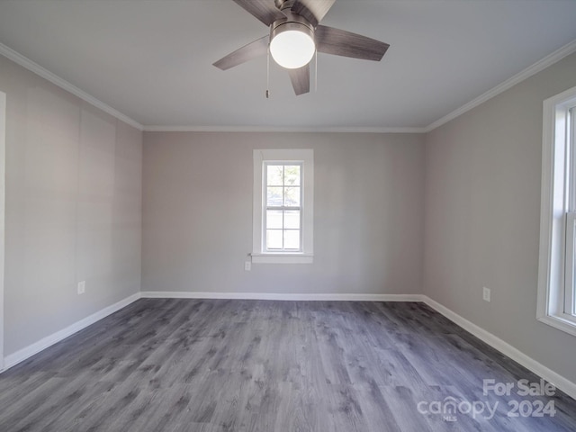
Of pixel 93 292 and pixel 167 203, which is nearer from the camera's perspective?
pixel 93 292

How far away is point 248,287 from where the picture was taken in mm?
3432

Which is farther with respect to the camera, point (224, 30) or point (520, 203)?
point (520, 203)

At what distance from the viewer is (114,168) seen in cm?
298

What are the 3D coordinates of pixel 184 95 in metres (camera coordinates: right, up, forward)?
(-1.08, 1.26, 2.51)

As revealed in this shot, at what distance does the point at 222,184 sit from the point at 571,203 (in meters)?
3.50

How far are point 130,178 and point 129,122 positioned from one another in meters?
0.74

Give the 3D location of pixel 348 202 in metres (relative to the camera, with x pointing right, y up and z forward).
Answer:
(0.87, 0.19, 3.42)

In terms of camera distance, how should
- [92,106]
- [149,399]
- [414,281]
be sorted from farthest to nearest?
[414,281]
[92,106]
[149,399]

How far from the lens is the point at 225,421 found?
1.42m

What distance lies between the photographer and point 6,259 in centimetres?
186

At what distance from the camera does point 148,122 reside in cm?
331

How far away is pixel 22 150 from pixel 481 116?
4.24m

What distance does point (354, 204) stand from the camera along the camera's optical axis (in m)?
3.42

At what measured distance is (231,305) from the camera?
3.18 m

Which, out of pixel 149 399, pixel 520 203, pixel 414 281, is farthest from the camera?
pixel 414 281

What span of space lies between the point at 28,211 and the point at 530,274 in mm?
4218

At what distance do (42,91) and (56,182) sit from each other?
31.3 inches

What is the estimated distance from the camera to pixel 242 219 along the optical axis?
3.44 meters

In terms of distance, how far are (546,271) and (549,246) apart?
0.20 meters

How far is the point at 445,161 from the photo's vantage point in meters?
3.02

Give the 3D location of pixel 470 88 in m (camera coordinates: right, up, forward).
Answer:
(1.75, 1.23, 2.30)

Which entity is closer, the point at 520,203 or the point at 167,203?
the point at 520,203
